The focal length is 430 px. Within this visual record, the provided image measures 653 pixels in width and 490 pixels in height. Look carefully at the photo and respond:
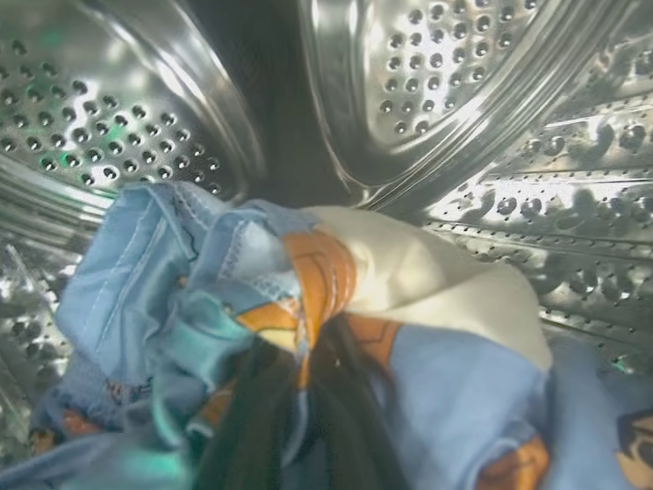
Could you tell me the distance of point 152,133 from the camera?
0.258m

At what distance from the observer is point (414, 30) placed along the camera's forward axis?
0.832 feet

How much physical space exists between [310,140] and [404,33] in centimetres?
8.5

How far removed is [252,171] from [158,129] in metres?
0.064

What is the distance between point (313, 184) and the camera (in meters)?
0.302

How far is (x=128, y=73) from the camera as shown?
0.234 metres

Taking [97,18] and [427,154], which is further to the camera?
[427,154]

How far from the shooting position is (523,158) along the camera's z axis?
27.1cm

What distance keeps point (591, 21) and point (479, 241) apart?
13.9cm

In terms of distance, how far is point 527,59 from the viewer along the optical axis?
263 millimetres

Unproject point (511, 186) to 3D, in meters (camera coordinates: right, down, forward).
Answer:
(0.116, -0.037, 0.275)

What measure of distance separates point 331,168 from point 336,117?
0.124ft

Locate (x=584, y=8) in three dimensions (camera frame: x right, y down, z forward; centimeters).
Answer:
(14.3, -13.1, 23.4)

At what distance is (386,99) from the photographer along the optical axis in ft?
0.906

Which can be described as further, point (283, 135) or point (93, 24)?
point (283, 135)

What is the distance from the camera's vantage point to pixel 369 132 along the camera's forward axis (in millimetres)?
288

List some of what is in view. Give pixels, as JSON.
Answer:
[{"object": "clothes", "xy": [455, 385]}]

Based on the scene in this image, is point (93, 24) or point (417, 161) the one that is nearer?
point (93, 24)
